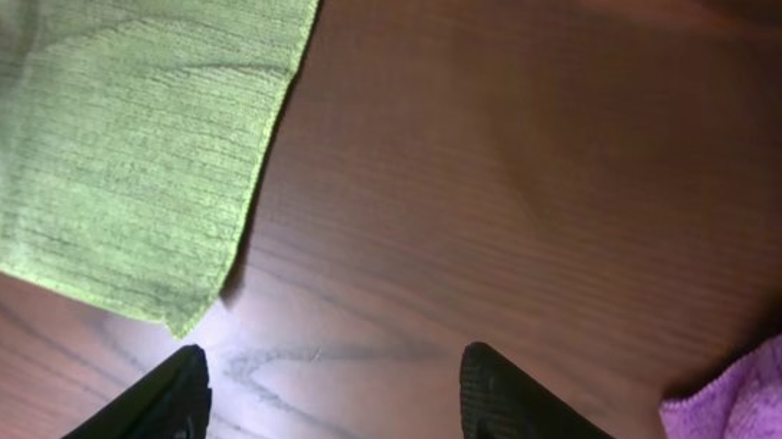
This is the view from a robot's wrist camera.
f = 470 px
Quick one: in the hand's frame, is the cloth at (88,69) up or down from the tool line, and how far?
34 millimetres up.
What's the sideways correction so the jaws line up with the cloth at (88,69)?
139 millimetres to the left.
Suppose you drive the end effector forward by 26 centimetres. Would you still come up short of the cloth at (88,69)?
Nope.
